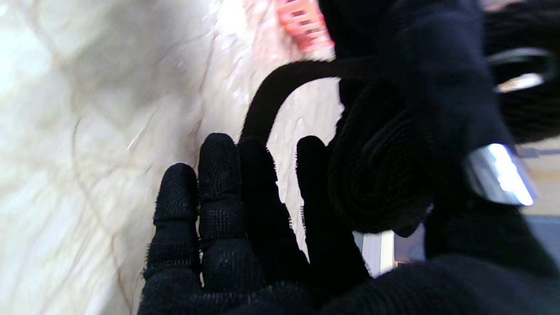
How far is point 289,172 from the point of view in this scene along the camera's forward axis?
0.359 meters

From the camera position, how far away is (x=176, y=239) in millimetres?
91

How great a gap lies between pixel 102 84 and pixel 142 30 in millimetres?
48

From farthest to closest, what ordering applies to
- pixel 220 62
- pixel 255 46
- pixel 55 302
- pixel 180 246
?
pixel 255 46, pixel 220 62, pixel 55 302, pixel 180 246

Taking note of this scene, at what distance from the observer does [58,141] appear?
115 mm

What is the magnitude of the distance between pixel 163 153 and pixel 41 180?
0.218 ft

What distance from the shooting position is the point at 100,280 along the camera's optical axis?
12.9 cm

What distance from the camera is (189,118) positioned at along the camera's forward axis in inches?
7.42

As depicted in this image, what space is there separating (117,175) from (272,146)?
19.5 cm

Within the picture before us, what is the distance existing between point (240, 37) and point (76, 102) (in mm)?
179

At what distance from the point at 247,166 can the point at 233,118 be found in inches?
5.61

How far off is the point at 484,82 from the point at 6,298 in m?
0.193

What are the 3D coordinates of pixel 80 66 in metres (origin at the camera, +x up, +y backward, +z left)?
(0.048, -0.124, 0.105)

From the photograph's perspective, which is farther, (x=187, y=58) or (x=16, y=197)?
(x=187, y=58)

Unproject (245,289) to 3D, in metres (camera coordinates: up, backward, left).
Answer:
(-0.041, -0.074, 0.011)

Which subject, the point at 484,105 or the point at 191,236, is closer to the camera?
the point at 484,105

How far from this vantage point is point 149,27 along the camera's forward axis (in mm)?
160

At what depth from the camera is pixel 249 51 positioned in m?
0.271

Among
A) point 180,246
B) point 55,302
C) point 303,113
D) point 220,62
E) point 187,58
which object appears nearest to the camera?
point 180,246

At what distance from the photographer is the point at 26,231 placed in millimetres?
104

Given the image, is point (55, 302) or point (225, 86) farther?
point (225, 86)

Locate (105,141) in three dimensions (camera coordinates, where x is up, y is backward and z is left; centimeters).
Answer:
(0.9, -13.4, 9.8)

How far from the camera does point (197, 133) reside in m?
0.196
